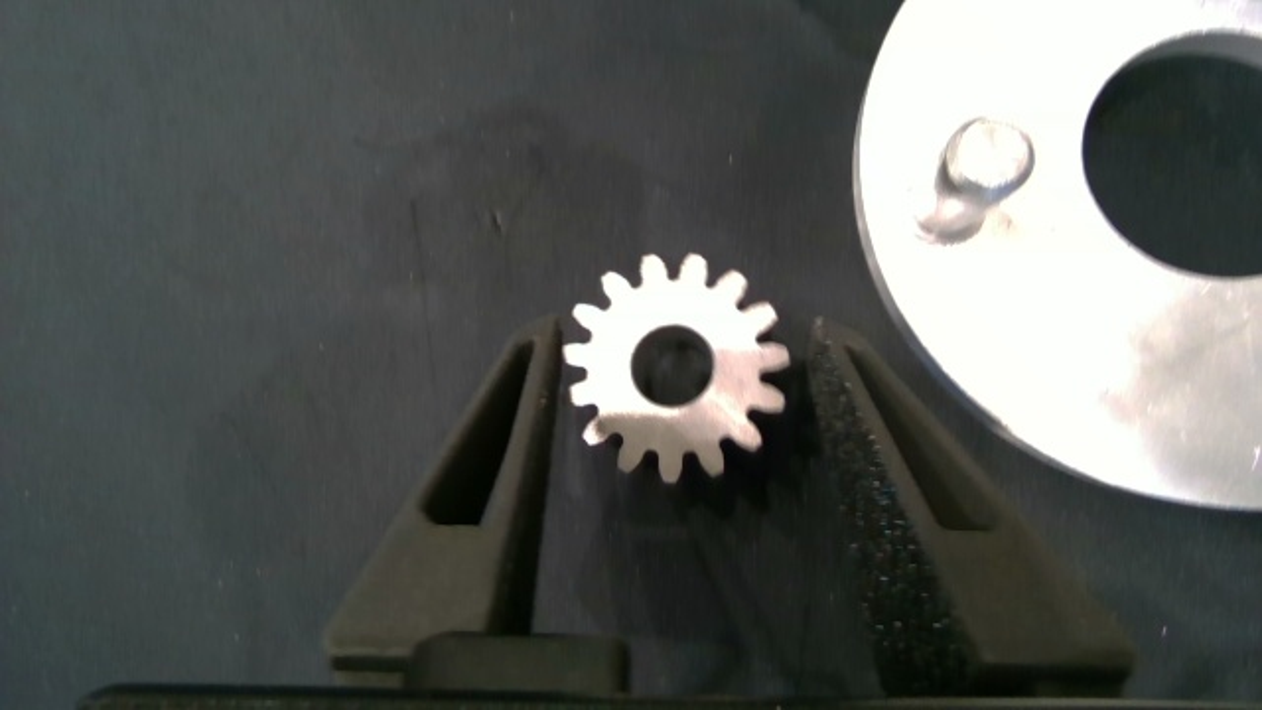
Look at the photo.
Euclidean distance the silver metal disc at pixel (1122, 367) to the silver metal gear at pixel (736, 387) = 77 mm
